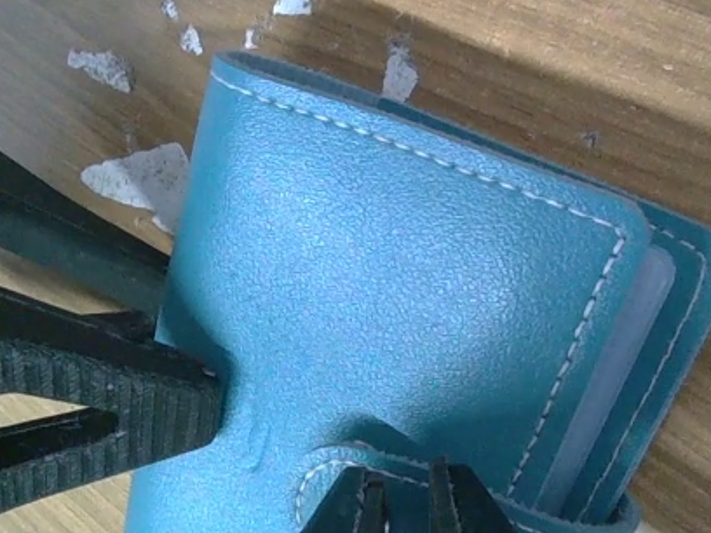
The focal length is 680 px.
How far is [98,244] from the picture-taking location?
12.4 cm

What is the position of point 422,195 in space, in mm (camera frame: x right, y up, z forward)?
(9, 9, 88)

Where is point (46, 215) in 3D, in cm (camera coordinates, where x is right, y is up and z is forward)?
(-5.3, 0.9, 12.0)

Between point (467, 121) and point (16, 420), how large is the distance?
14.8 centimetres

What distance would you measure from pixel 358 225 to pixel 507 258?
0.02 metres

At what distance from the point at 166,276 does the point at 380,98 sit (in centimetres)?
4.8

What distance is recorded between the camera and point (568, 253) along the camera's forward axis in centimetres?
8.1

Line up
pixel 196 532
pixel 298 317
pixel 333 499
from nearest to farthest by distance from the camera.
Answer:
pixel 333 499, pixel 298 317, pixel 196 532

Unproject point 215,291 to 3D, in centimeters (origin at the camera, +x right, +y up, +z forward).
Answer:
(-2.2, -0.4, 10.9)

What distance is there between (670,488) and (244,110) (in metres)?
0.08

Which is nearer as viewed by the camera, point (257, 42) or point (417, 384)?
point (417, 384)

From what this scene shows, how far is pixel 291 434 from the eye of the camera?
0.11m

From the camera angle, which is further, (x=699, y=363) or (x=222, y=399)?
(x=222, y=399)

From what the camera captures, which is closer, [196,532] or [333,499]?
[333,499]

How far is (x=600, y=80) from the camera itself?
94 millimetres

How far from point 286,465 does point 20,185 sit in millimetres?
67

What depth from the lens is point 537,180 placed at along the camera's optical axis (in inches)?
3.22

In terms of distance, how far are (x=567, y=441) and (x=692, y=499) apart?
0.083 feet

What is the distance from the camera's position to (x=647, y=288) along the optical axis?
81mm

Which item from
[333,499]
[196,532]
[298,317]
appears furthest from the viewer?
[196,532]

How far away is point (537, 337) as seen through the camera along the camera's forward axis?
85 millimetres

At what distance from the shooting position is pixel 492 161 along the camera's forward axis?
0.08 meters

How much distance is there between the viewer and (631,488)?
0.10 metres
